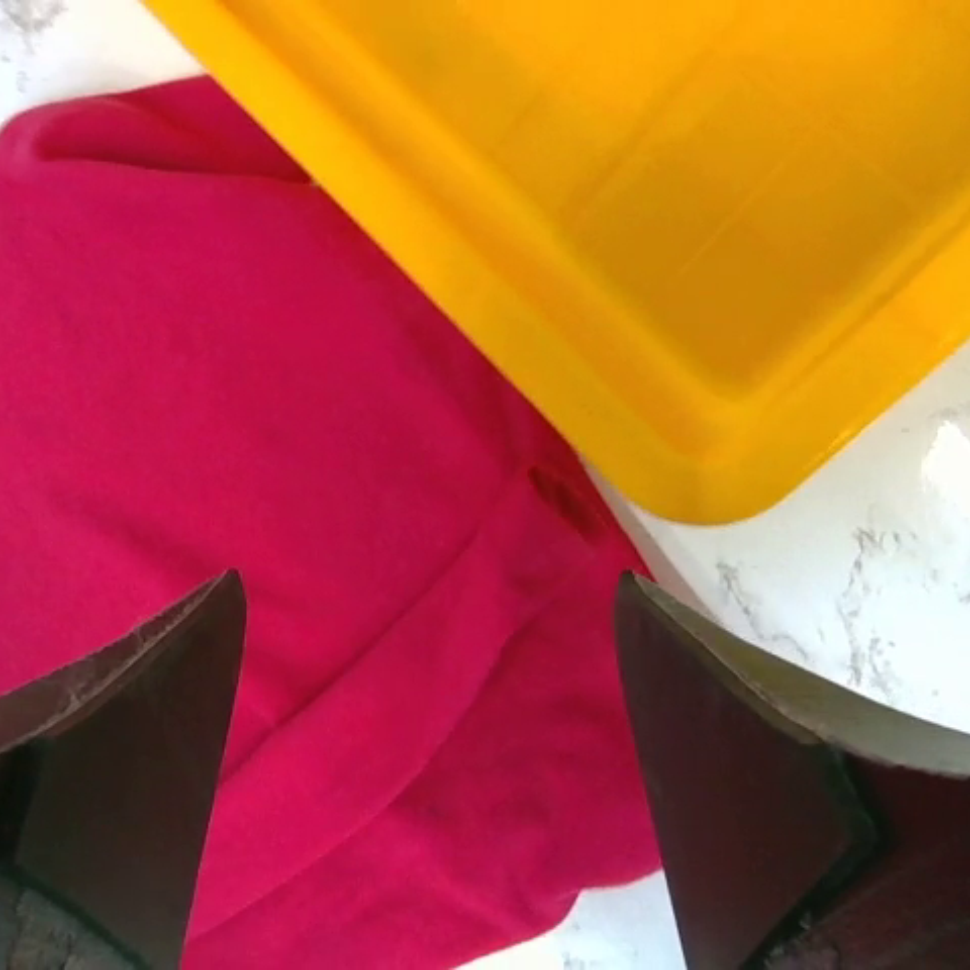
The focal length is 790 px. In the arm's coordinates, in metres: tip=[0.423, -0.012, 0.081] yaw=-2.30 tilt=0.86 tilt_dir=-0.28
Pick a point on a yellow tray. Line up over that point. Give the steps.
Yellow tray: at (716, 221)
Going straight down, the gripper lands at: (541, 541)
Gap right in the image ≈ 0.043 m
Gap up in the image ≈ 0.077 m
Image right, in the arm's axes = (cos(yaw), sin(yaw)) = (cos(-2.30), sin(-2.30)) = (-0.666, -0.746)
Image up, in the arm's axes = (-sin(yaw), cos(yaw)) = (0.746, -0.666)
Move = gap right × image right + gap up × image up = 0.043 × (-0.666, -0.746) + 0.077 × (0.746, -0.666) = (0.029, -0.083) m
Target = tip + move = (0.423, -0.012) + (0.029, -0.083) = (0.452, -0.095) m
Distance to move = √(0.029² + (-0.083)²) = 0.088 m
Lined up to begin with (within 0.02 m)? 0.088 ≥ 0.02, so no
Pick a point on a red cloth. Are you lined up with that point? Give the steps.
Red cloth: at (142, 374)
Going straight down, the gripper lands at: (541, 541)
Gap right in the image ≈ -0.137 m
Gap up in the image ≈ 0.047 m
Image right, in the arm's axes = (cos(yaw), sin(yaw)) = (cos(-2.30), sin(-2.30)) = (-0.666, -0.746)
Image up, in the arm's axes = (-sin(yaw), cos(yaw)) = (0.746, -0.666)
Move = gap right × image right + gap up × image up = -0.137 × (-0.666, -0.746) + 0.047 × (0.746, -0.666) = (0.126, 0.071) m
Target = tip + move = (0.423, -0.012) + (0.126, 0.071) = (0.549, 0.059) m
Distance to move = √(0.126² + 0.071²) = 0.145 m
Lined up (within 0.02 m)? 0.145 ≥ 0.02, so no
